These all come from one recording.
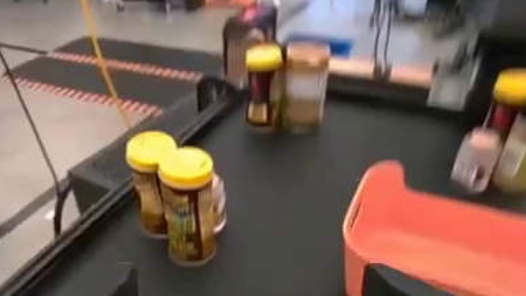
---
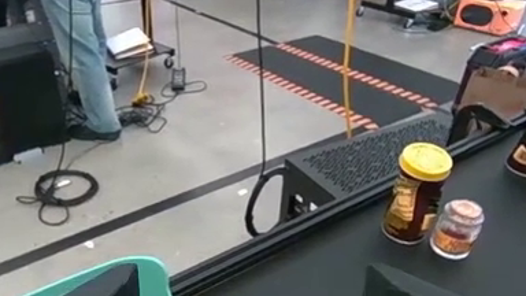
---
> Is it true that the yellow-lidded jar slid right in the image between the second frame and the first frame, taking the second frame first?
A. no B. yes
A
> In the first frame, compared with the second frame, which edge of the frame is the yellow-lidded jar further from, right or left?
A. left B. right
B
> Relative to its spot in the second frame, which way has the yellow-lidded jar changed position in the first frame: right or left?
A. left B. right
A
